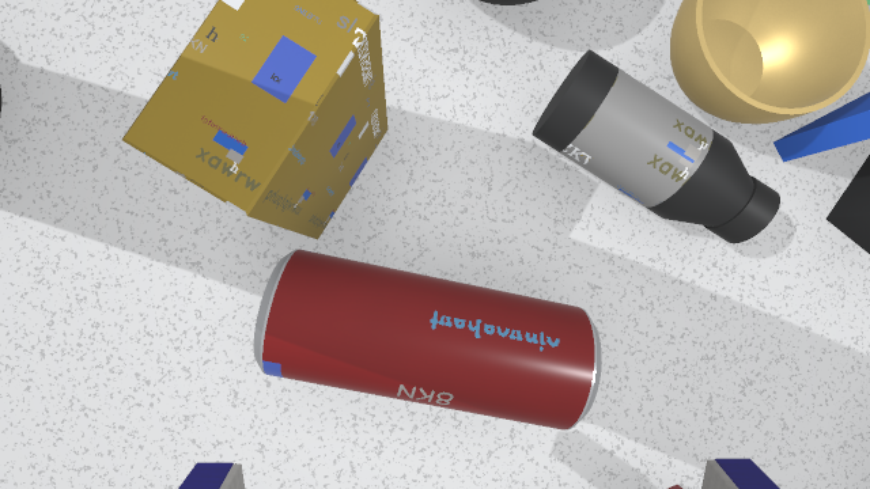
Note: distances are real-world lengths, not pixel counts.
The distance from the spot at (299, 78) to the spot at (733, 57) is 23 cm.
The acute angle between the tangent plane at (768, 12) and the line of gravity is 36 deg.
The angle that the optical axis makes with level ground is 85 deg.
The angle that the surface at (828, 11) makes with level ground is 82 deg.
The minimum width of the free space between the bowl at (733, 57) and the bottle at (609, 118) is 1 cm.
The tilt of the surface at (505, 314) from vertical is 47 deg.
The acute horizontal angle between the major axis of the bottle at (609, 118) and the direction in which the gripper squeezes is 32 deg.
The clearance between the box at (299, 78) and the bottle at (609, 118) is 7 cm.
